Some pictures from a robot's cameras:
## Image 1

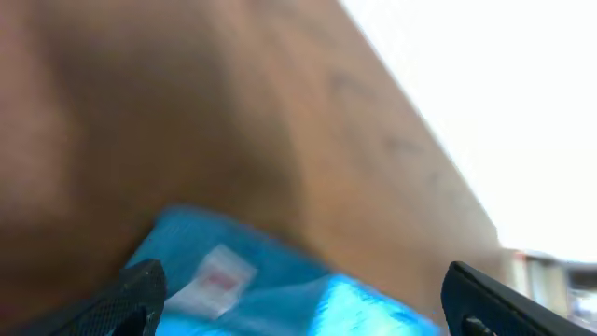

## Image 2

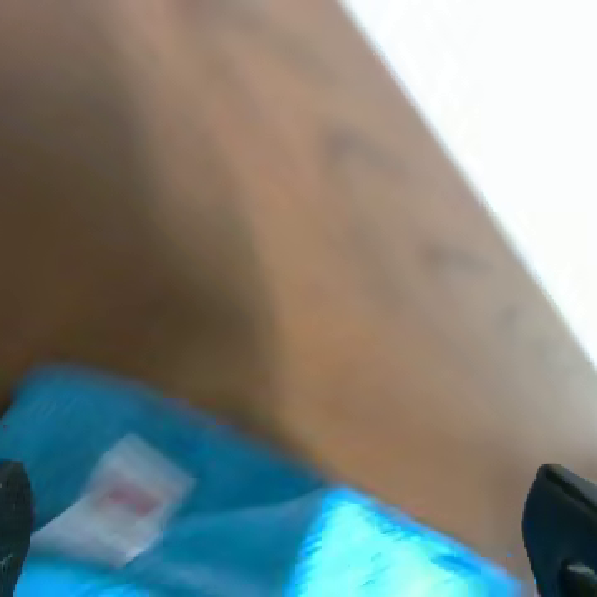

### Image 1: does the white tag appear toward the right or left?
left

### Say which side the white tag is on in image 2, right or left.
left

